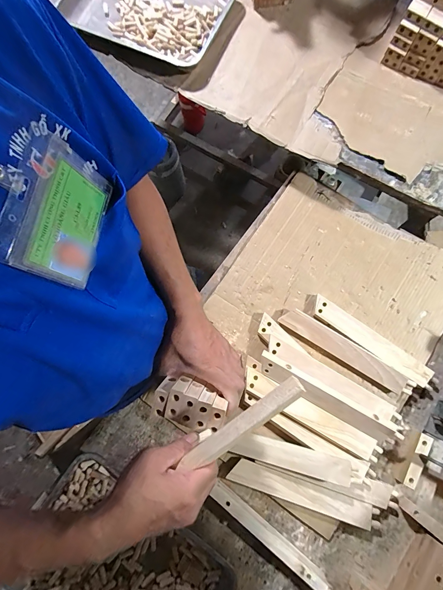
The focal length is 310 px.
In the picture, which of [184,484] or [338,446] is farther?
[338,446]

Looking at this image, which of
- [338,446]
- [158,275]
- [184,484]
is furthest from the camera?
[338,446]

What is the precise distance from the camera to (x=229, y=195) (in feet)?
5.047

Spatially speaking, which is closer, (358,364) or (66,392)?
(66,392)

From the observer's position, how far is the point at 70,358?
304 millimetres

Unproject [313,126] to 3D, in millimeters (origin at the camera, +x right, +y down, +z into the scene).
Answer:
(212, -388, 695)

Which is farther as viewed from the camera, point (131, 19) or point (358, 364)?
point (131, 19)

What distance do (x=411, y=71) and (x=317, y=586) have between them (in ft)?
3.593

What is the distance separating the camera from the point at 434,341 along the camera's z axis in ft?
2.205

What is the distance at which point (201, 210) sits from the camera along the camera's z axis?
5.069 feet

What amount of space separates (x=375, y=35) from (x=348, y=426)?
2.966 ft

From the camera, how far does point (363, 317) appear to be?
684mm

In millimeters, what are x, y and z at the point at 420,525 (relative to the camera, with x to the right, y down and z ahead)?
(385, 446, 587)

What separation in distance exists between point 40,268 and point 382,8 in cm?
95.3

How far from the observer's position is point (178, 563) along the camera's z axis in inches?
24.34

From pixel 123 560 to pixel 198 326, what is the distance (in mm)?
537

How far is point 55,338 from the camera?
0.275 m

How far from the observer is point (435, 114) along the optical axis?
2.229ft

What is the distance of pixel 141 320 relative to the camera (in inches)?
15.44

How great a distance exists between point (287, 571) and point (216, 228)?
1.289m

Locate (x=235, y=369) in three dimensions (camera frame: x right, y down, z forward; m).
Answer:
(0.022, 0.115, 0.471)

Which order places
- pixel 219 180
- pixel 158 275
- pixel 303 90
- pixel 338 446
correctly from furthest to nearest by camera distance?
pixel 219 180
pixel 303 90
pixel 338 446
pixel 158 275

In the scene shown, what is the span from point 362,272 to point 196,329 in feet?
1.471
